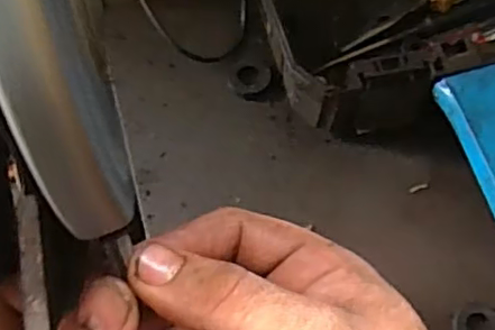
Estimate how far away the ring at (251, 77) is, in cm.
62.0
